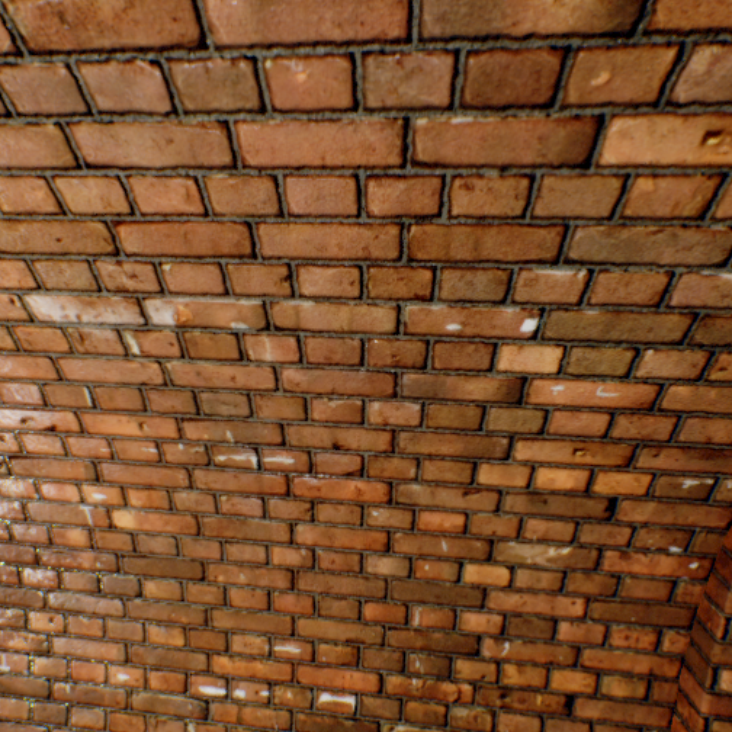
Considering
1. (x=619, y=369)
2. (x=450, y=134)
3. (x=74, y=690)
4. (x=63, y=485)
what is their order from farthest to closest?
(x=74, y=690)
(x=63, y=485)
(x=619, y=369)
(x=450, y=134)

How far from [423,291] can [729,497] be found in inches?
40.4

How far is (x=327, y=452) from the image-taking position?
1.32 meters

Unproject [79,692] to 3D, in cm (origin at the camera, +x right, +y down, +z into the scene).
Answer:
(-109, 123, 161)

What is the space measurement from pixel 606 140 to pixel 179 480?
136cm

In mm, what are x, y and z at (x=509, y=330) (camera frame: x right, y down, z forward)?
(323, -76, 1081)

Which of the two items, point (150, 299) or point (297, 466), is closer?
point (150, 299)

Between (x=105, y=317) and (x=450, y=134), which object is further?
(x=105, y=317)

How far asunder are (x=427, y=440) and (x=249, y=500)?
60 cm

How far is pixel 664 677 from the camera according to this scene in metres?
1.44

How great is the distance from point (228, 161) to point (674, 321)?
0.97m

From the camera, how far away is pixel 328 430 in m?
1.29

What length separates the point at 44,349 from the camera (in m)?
1.23

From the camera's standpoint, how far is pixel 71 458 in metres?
1.42

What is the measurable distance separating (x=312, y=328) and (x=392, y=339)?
0.19m

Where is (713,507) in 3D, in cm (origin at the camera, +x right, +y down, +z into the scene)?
(95, 39, 128)

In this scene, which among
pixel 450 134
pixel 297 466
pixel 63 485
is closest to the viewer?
pixel 450 134

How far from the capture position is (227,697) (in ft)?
5.15

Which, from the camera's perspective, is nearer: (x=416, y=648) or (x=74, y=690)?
(x=416, y=648)

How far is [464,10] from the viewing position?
702 mm

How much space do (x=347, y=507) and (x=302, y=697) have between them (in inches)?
30.7

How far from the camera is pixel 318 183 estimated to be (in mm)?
904

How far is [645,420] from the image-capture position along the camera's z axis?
1.18m
